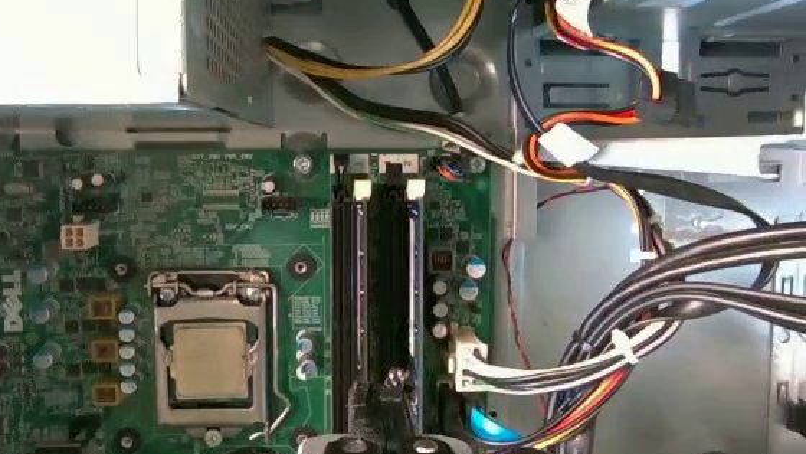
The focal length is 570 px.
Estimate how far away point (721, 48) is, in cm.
24.7
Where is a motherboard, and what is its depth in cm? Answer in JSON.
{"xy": [146, 313], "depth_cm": 24.0}
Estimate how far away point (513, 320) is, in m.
0.256
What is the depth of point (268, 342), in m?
0.242
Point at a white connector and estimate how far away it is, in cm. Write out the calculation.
Position in the image: (78, 237)
Opposite edges: (61, 236), (98, 236)
Size in pixels = 98 - 61 = 37 px
Physical size ≈ 1.4 cm
Depth = focal length × physical size / size in pixels = 570 × 1.4 / 37 = 21.6 cm
